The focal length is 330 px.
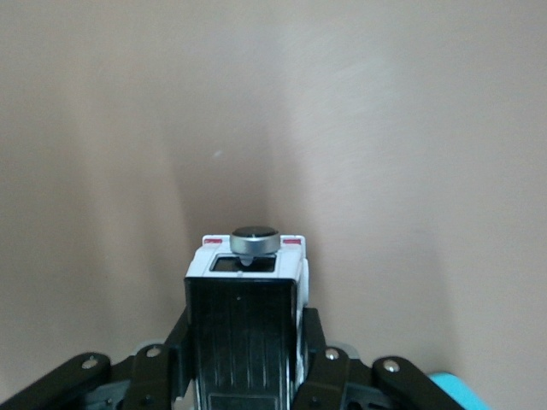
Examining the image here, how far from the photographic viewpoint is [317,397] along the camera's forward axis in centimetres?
8.8

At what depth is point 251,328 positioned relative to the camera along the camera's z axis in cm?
13.1

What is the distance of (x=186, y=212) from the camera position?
232 mm

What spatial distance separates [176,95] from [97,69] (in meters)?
0.056

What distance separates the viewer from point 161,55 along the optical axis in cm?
21.9

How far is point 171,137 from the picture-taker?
0.225 m

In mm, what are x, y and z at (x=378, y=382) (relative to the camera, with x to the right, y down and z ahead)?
(32, 55, 103)

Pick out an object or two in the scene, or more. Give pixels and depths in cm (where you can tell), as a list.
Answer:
- bin (454, 389)
- jeep toy (246, 295): 12.9 cm

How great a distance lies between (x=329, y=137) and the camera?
0.738 feet

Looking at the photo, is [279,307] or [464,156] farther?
[464,156]

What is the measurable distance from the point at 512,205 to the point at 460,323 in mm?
92

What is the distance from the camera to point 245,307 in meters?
0.130

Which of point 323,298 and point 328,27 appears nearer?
point 328,27

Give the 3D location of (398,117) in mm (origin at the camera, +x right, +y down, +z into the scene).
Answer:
(83, -60, 223)

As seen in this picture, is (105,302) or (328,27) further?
(105,302)

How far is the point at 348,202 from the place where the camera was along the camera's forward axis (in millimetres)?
230

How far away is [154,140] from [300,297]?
0.494ft

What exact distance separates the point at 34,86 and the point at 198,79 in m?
0.112
